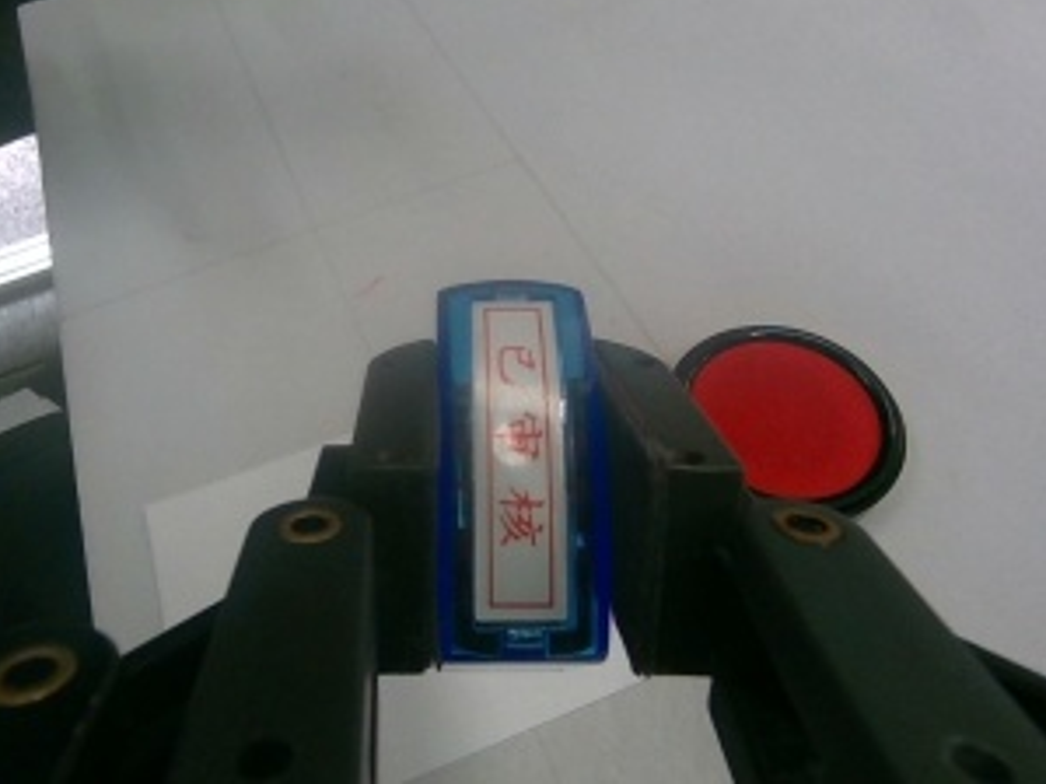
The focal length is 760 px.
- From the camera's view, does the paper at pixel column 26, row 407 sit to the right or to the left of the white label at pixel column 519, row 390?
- Left.
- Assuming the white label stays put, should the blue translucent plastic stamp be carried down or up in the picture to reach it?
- Up.
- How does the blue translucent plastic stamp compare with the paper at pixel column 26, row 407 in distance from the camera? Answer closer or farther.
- Closer.
